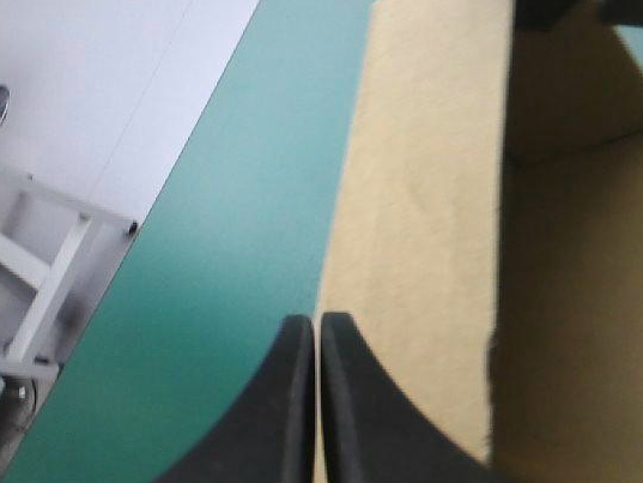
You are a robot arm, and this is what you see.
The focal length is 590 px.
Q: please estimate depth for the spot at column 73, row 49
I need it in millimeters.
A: Approx. 2963 mm.
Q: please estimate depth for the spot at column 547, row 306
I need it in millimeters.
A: Approx. 394 mm.
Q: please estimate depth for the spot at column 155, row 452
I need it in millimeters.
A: Approx. 570 mm.
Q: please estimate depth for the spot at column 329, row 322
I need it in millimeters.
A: Approx. 111 mm.
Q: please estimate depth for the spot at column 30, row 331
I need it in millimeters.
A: Approx. 2139 mm.
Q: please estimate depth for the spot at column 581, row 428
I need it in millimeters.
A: Approx. 361 mm.
